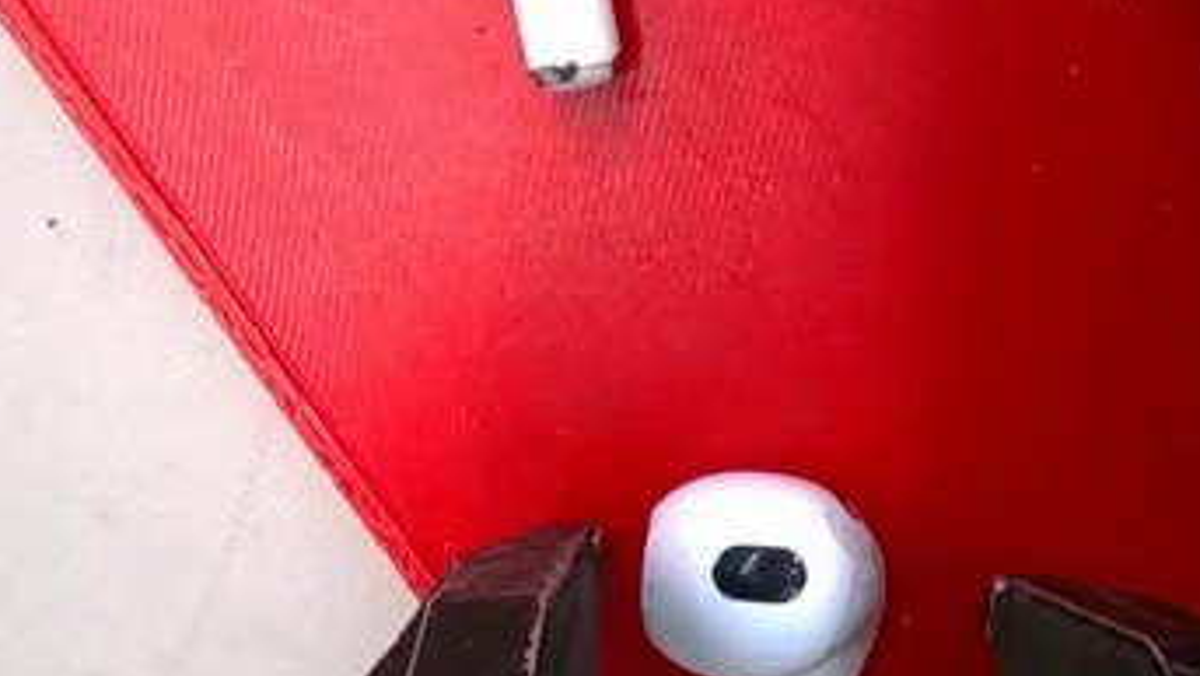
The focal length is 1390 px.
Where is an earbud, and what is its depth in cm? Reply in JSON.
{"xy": [767, 579], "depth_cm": 9.7}
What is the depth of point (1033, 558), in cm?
10.4
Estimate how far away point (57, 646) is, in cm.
10.6
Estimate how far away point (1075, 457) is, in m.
0.102
